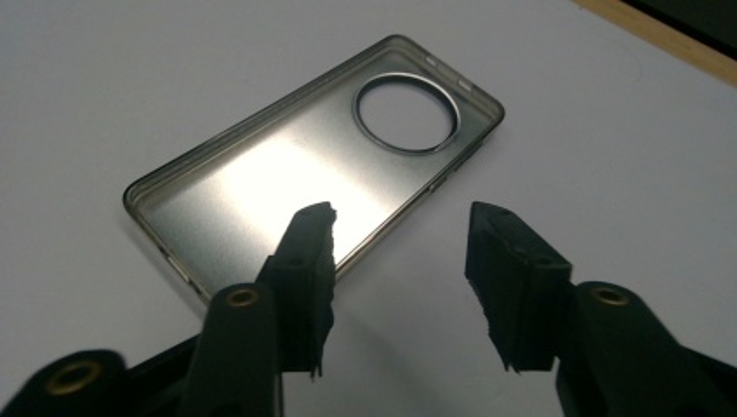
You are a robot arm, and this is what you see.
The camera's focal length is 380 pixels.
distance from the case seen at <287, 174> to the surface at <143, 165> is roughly 61 millimeters
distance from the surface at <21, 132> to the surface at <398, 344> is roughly 178 millimeters
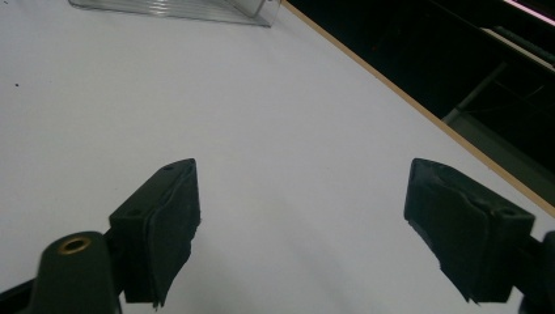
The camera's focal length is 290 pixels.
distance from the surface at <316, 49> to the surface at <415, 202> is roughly 384 millimeters
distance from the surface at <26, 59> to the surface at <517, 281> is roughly 279 millimeters
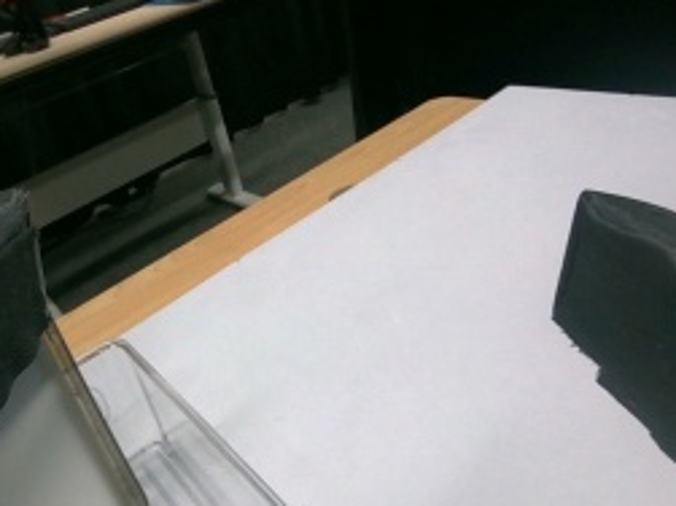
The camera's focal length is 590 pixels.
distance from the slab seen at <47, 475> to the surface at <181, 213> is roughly 1847 millimeters
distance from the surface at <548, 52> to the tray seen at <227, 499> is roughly 1317 millimeters
